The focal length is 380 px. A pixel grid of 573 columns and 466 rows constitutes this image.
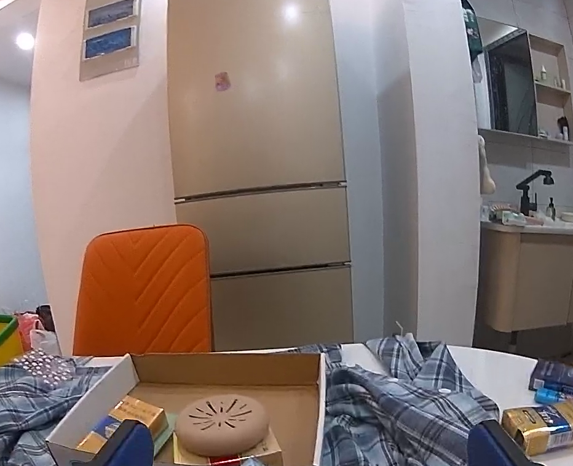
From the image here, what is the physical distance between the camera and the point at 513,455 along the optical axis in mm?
67

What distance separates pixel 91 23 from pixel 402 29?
1448 mm

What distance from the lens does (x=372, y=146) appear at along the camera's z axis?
5.345 feet

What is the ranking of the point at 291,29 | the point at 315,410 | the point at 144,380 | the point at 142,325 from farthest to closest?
the point at 291,29, the point at 142,325, the point at 144,380, the point at 315,410

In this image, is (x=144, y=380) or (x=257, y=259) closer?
(x=144, y=380)

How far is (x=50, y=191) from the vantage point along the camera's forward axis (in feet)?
5.248

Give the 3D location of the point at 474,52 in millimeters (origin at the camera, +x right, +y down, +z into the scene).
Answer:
(674, -722, 1187)

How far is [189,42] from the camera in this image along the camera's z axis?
1.064 metres

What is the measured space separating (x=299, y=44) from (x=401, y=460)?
1128mm

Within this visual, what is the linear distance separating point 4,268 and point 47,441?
3.262 metres

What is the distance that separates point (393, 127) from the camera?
139.4cm

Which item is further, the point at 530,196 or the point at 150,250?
the point at 530,196

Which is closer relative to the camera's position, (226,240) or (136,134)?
(226,240)

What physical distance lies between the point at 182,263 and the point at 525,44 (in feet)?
6.198

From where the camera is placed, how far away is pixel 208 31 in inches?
41.75

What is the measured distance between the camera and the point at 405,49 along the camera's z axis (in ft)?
3.845

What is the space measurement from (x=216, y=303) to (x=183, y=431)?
893mm

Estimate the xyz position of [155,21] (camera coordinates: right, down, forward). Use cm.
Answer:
(-62.2, -103.9, 152.6)

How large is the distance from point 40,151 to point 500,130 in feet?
7.208

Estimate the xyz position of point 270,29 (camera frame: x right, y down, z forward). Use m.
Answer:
(-0.059, -0.646, 1.065)

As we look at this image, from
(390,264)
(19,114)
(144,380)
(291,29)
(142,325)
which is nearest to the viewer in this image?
(144,380)

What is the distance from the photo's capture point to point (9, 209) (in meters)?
2.718

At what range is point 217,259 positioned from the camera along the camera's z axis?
1.133m
